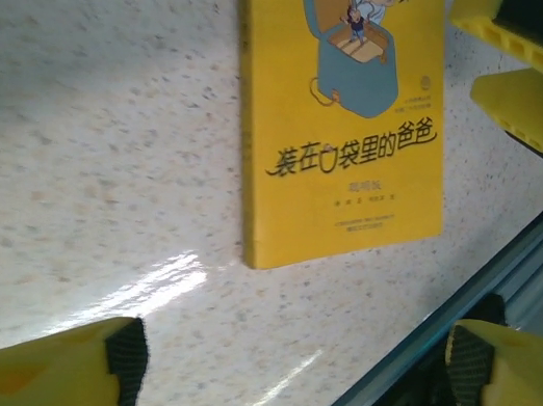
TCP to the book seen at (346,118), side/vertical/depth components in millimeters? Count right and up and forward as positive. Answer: (29, 3, 161)
